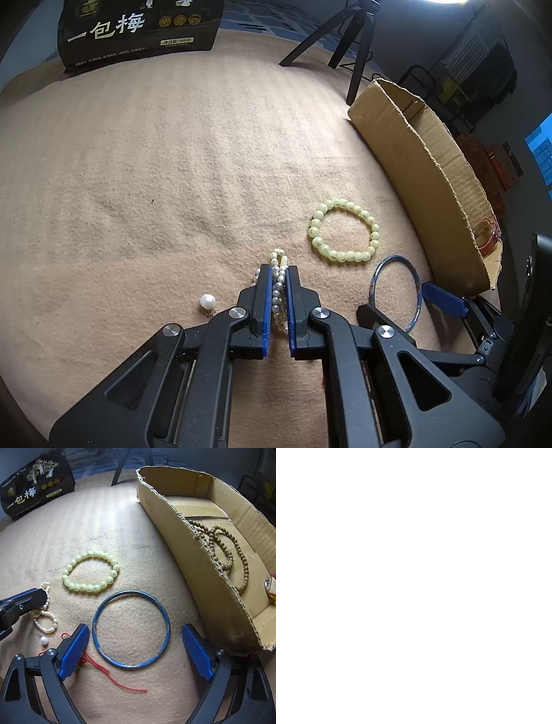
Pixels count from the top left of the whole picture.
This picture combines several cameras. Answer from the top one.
The spot at pixel (395, 273) and the loose pearl earring located at (208, 301) are 0.15 m apart.
The distance from the camera to the spot at pixel (206, 185) exceeds that to the spot at pixel (255, 313) by 0.06 m.
The picture puts the loose pearl earring located at (208, 301) at a depth of 0.10 m.
Looking at the spot at pixel (171, 243) and the spot at pixel (395, 273), the one further back is the spot at pixel (395, 273).
Between the spot at pixel (282, 283) and the spot at pixel (450, 171), the greater distance from the camera belongs to the spot at pixel (450, 171).
Looking through the camera, the spot at pixel (108, 315) is about 0.08 m away.
The vector from the spot at pixel (450, 171) to the spot at pixel (255, 313) has a length of 0.35 m.
